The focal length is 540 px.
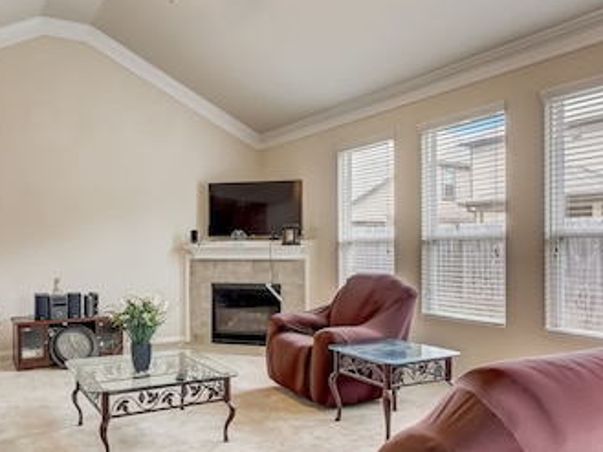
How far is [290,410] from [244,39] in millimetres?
3513

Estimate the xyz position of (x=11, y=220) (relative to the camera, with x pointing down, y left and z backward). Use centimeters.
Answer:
(-6, 311, -540)

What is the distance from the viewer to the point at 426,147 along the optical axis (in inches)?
208

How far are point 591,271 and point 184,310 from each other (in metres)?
4.28

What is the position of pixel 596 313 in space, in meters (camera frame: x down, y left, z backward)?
(0.62, -2.00, -4.03)

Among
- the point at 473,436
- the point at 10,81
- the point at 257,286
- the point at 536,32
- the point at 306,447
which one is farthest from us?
the point at 257,286

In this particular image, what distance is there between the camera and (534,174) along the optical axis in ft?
14.4

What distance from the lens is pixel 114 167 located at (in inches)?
241

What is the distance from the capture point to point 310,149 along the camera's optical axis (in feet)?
21.9

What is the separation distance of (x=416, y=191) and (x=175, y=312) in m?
3.16

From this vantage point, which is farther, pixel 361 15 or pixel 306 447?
pixel 361 15

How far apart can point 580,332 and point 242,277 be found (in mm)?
3597

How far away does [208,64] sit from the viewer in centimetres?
599

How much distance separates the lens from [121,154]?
6193 millimetres

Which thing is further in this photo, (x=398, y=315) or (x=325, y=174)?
(x=325, y=174)

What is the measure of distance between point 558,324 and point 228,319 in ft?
11.9

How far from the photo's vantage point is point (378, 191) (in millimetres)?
5831

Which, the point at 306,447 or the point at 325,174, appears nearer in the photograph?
the point at 306,447

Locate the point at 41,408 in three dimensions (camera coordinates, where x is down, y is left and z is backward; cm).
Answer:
(140, 198, -381)

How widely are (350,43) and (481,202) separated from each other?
1.79 metres

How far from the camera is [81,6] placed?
5.43 m

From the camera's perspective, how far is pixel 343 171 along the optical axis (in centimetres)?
625

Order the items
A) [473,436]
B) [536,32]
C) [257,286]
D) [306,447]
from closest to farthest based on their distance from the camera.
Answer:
[473,436]
[306,447]
[536,32]
[257,286]
